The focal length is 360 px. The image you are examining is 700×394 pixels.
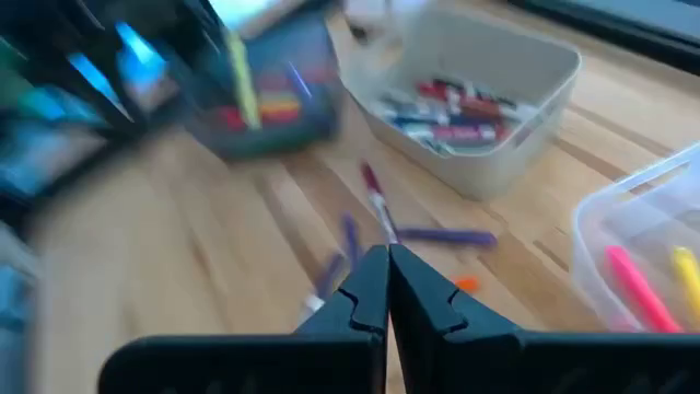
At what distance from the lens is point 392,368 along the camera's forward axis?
0.929 ft

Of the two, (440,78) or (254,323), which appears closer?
(254,323)

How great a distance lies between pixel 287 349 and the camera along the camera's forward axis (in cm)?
3.5

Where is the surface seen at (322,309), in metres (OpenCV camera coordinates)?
(-0.006, 0.021, 0.066)

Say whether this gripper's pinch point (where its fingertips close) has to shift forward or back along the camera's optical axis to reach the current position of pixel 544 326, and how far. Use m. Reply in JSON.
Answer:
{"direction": "forward", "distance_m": 0.155}

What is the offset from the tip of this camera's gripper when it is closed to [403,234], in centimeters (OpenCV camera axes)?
(3.4, 1.7, 22.9)

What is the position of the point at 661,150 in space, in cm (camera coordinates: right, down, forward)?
(26.3, -4.1, 30.4)

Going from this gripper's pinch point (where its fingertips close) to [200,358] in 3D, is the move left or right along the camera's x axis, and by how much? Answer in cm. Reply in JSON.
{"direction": "left", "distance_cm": 2.6}

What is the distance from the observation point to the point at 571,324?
0.851ft

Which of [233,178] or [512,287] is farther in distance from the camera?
[233,178]

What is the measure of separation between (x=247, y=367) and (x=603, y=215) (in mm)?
336

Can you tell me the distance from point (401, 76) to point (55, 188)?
557mm

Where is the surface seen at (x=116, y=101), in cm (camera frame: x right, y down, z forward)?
(-19.0, -7.6, 27.9)

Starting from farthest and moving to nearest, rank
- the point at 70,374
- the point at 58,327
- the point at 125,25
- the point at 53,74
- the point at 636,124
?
the point at 58,327, the point at 70,374, the point at 636,124, the point at 125,25, the point at 53,74

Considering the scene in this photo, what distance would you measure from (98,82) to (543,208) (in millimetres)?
379

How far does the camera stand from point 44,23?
25.0 centimetres

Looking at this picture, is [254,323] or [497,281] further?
[254,323]

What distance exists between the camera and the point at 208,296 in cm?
37.7

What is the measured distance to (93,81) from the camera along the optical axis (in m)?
0.270

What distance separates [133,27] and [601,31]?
46.3 cm

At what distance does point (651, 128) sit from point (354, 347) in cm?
39.5

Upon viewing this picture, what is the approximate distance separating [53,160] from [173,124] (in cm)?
22.8

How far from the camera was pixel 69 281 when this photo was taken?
45.9cm

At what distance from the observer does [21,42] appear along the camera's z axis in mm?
246

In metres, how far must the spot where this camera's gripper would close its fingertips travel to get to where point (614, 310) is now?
0.219

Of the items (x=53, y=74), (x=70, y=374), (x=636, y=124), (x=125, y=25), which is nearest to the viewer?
(x=53, y=74)

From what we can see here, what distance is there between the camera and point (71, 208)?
546mm
